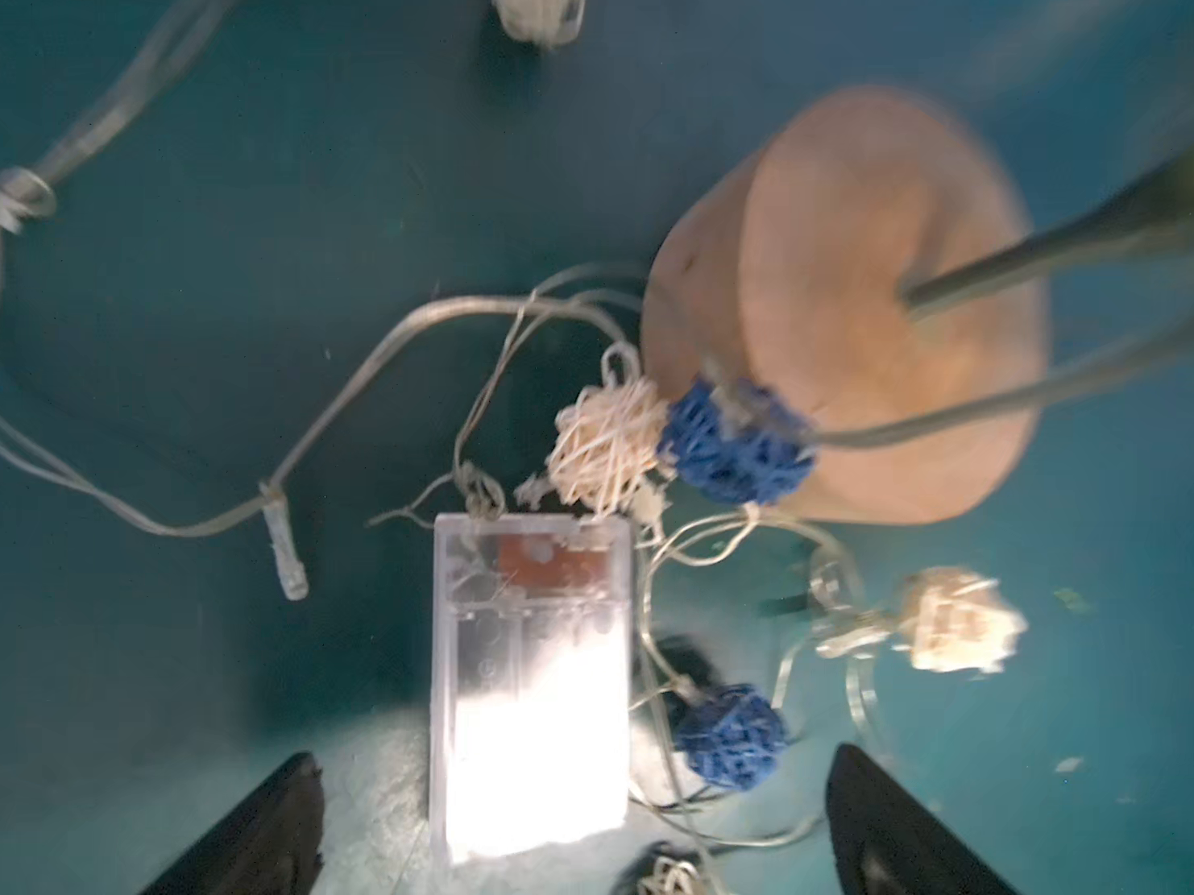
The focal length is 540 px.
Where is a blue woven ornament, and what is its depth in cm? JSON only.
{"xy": [731, 735], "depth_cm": 15.1}
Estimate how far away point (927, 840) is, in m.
0.070
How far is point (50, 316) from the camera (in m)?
0.118
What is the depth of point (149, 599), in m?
0.122
